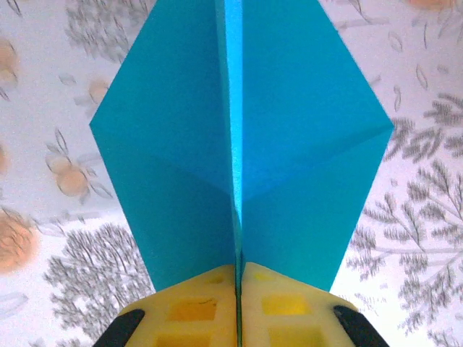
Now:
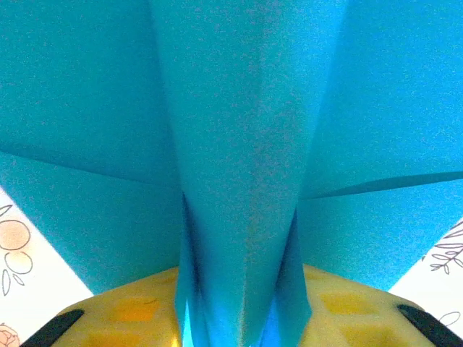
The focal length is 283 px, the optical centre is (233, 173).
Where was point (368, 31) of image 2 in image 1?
out of view
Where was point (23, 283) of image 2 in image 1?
[7, 97]
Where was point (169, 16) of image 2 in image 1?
out of view
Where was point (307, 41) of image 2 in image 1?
out of view
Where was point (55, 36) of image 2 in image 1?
out of view
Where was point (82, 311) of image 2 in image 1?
on the gripper
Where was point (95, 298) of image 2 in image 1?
on the gripper
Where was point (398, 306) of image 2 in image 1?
on the gripper
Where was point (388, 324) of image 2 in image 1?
on the gripper
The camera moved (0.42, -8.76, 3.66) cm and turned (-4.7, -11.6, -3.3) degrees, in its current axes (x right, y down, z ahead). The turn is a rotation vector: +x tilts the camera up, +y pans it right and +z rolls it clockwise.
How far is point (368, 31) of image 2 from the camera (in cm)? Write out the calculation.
Same point in image 1: out of view, so can't triangulate
Depth ~ 7.5 cm
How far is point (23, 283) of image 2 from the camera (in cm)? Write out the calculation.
Same point in image 1: (7, 97)
Lens distortion: small
Corrected for the turn = (7, 97) rotated by (4.7, 11.6, 3.3) degrees = (89, 72)
Disparity in y = 72 - 283 = -211 px
Pixels from centre = 72 - 173 = -101 px
Depth = (focal length * move down - pixels from centre * move ahead) / disparity = (283 * (-8.76) - (-101) * 3.66) / (-211) = (-2479.08 - (-369.66)) / (-211) = -2109.42 / (-211) = 10.0 cm
